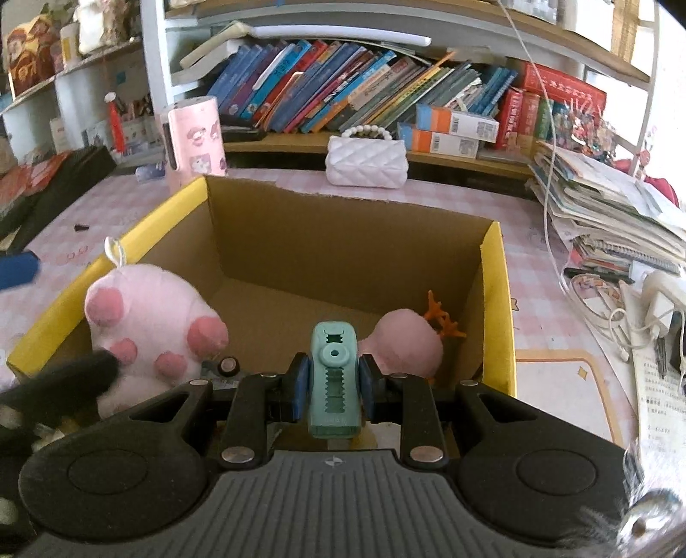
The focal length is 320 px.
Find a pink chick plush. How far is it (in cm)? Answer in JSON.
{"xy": [403, 344], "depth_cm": 19.8}
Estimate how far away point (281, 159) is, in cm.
56.3
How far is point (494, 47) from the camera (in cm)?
46.6
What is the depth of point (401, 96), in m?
0.50
